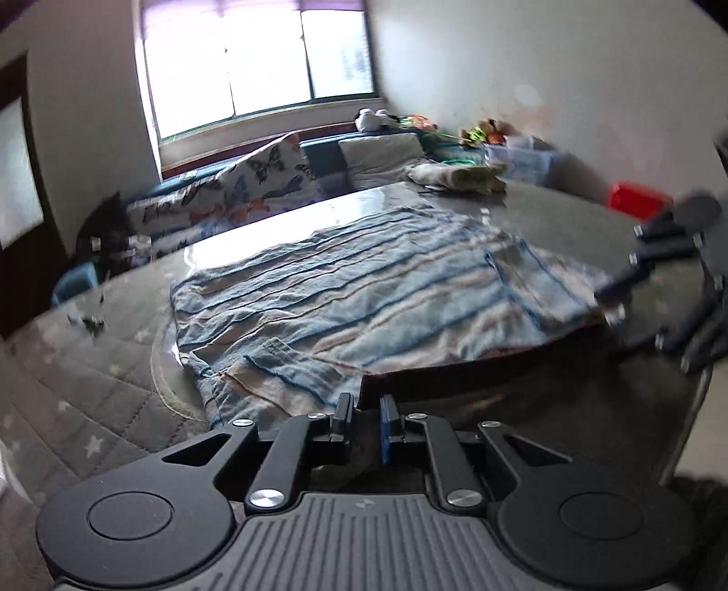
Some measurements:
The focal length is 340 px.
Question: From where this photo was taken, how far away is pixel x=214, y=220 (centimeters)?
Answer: Maybe 168.0 centimeters.

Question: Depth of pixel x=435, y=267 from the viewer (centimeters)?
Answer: The depth is 35.8 centimeters.

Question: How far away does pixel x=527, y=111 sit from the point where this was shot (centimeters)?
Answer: 166.9 centimeters from the camera.

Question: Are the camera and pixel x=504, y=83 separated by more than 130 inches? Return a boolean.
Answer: false

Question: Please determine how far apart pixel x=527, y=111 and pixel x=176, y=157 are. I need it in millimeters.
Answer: About 2537 millimeters apart.

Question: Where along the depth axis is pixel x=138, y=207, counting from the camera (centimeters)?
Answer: Maybe 151.4 centimeters.

